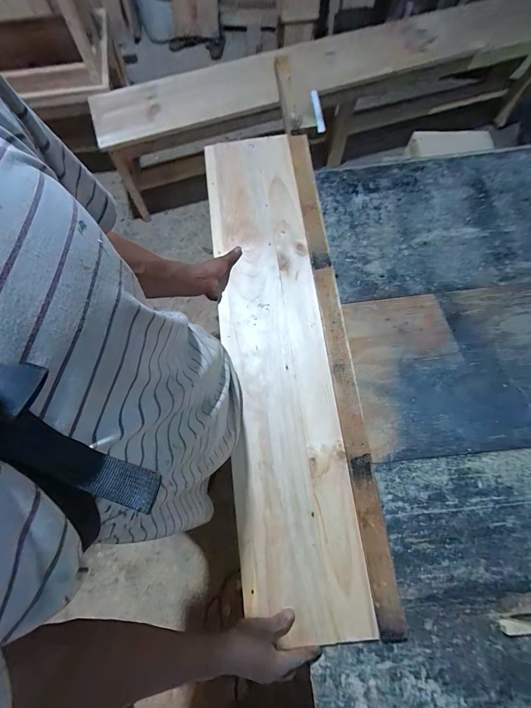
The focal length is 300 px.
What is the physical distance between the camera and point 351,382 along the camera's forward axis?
0.61m

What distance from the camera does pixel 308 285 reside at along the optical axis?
2.262 feet

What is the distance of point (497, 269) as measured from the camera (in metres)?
0.72

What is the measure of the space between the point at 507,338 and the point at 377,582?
0.55 metres

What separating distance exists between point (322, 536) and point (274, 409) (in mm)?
243

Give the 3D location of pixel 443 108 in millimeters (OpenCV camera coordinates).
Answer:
(902, -1237, 1687)

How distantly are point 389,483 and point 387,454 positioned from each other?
56 millimetres

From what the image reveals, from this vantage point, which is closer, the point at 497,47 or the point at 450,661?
the point at 450,661

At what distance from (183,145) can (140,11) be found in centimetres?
121.6

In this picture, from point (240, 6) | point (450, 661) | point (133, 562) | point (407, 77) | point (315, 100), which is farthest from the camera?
point (240, 6)

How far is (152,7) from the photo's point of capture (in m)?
1.96

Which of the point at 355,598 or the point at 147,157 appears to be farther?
the point at 147,157

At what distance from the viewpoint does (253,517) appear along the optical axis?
54.5 cm

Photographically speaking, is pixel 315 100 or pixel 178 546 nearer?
pixel 315 100

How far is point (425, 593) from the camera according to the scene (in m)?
0.51

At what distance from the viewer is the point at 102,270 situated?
0.712 ft

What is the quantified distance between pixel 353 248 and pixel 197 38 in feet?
7.49

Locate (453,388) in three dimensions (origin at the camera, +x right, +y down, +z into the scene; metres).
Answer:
(0.387, 0.076, 0.640)

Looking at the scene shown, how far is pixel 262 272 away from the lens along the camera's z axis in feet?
2.33

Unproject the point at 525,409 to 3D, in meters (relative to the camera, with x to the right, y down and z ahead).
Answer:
(0.514, 0.115, 0.618)

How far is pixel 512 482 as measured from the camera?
57.3 cm

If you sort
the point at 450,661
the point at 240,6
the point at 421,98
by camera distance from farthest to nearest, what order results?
the point at 240,6, the point at 421,98, the point at 450,661

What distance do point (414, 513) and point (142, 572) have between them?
3.796ft
